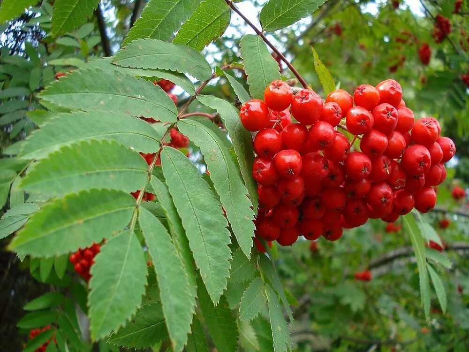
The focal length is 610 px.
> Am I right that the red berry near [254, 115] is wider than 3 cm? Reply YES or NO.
NO
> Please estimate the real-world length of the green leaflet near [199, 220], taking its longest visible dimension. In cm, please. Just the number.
5.1
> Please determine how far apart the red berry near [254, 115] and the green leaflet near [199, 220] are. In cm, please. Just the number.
4.9
